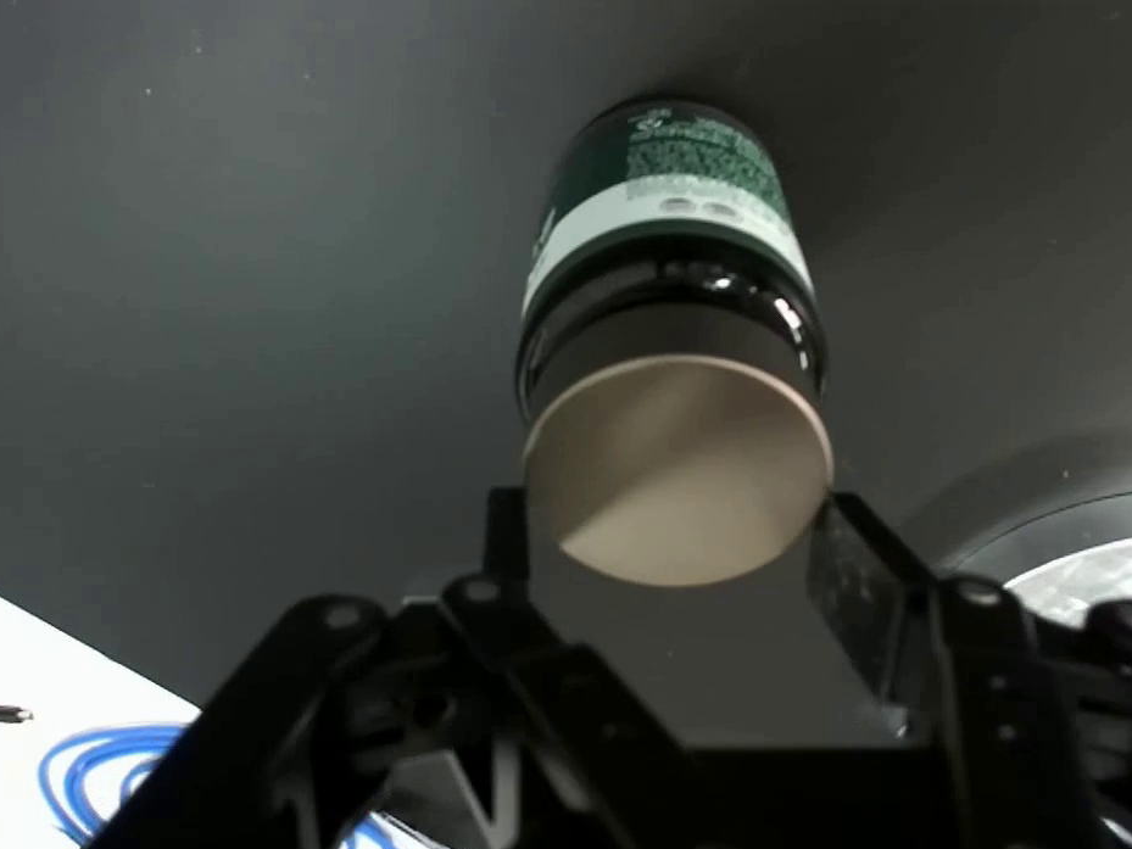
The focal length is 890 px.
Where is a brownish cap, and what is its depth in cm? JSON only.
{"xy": [682, 475], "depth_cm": 15.8}
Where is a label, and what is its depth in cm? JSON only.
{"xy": [700, 157], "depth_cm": 19.6}
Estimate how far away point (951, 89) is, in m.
0.220
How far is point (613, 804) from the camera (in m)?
0.077
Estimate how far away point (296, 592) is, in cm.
37.9
